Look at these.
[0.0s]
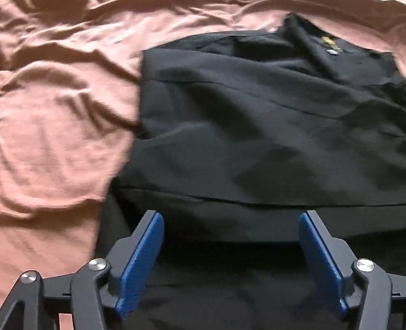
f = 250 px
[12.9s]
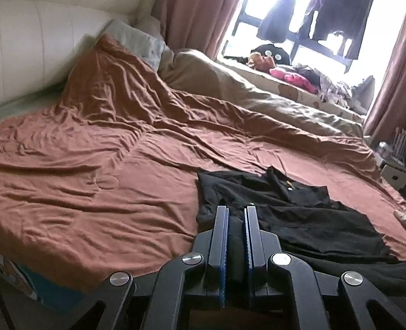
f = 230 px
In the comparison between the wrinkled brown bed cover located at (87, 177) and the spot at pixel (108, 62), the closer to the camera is the wrinkled brown bed cover located at (87, 177).
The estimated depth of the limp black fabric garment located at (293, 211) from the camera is 56.1cm.
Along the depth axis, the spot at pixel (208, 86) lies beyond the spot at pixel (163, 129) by 40.3cm.
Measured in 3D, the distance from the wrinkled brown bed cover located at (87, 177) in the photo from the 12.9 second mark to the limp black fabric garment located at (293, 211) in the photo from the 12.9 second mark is 50.9cm.
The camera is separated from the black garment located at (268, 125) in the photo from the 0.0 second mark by 24.0cm.
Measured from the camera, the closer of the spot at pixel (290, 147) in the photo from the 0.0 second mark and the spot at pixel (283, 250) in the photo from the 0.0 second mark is the spot at pixel (283, 250) in the photo from the 0.0 second mark.
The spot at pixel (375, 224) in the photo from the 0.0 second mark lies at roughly 19.9cm from the camera.
